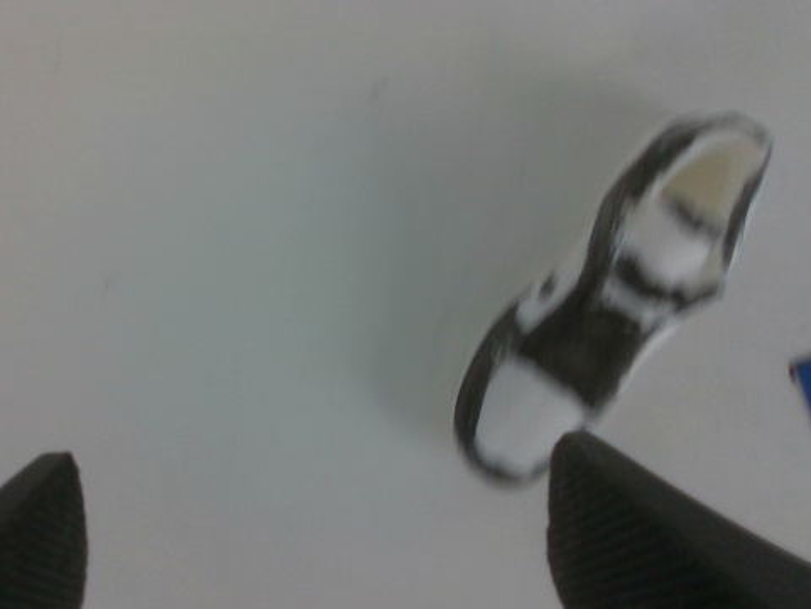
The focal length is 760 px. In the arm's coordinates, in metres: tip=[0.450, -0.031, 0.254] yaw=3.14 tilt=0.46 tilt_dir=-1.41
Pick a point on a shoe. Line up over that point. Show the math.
Shoe: at (570, 339)
Where the gripper would land: (354, 417)
Offset right in the image ≈ 0.083 m
Offset up in the image ≈ 0.030 m
Image right, in the arm's axes = (cos(yaw), sin(yaw)) = (cos(3.14), sin(3.14)) = (-1.000, 0.002)
Image up, in the arm's axes = (-sin(yaw), cos(yaw)) = (-0.002, -1.000)
Move = offset right * image right + offset up * image up = 0.083 * (-1.000, 0.002) + 0.030 * (-0.002, -1.000) = (-0.083, -0.030) m
Target = tip + move = (0.450, -0.031) + (-0.083, -0.030) = (0.367, -0.061) m
Distance to move = sqrt((-0.083)^2 + (-0.030)^2) = 0.088 m
Already lined up (within 0.02 m)? 0.088 >= 0.02, so no
